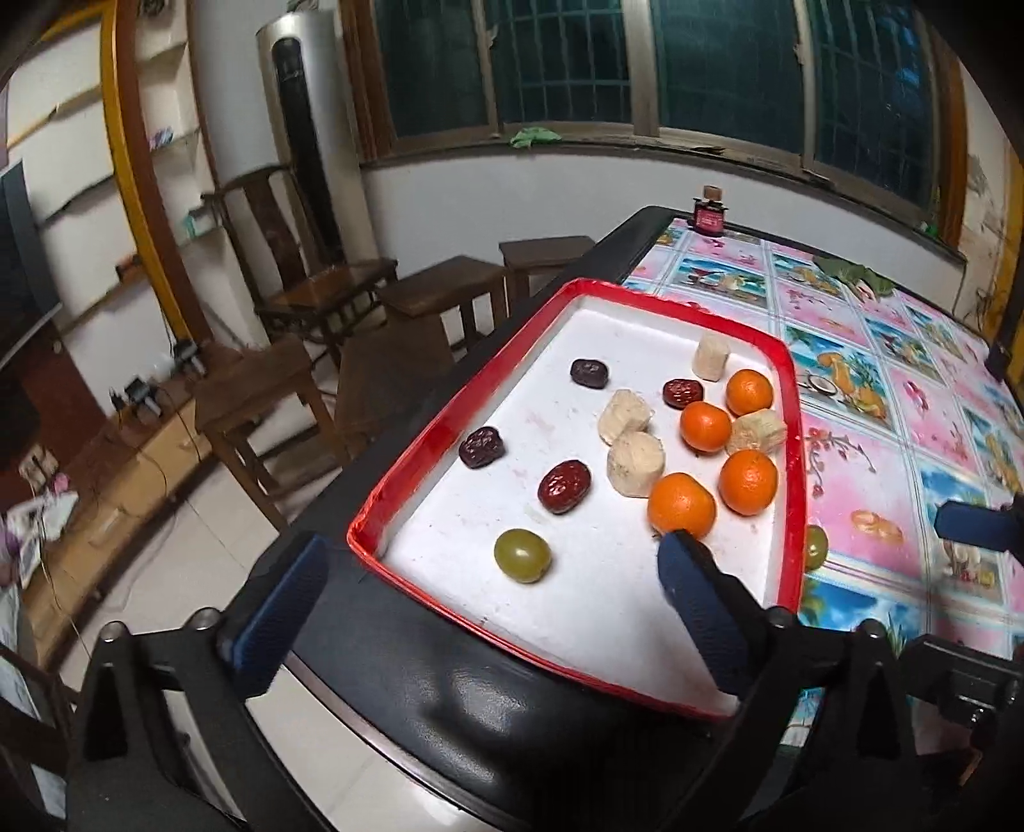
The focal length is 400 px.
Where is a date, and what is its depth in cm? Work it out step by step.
Pixel: (563, 486)
Endpoints: (550, 471), (580, 501)
Size in pixels = √((580 − 550)² + (501 − 471)²) = 42 px
True size ≈ 2.2 cm
Distance from the camera = focal length × true size / size in pixels = 400 × 2.2 / 42 = 21.0 cm
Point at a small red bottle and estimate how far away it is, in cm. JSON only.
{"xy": [709, 215], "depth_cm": 54.3}
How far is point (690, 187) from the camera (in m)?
1.096
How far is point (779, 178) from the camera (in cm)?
88.1
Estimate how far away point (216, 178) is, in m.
1.121
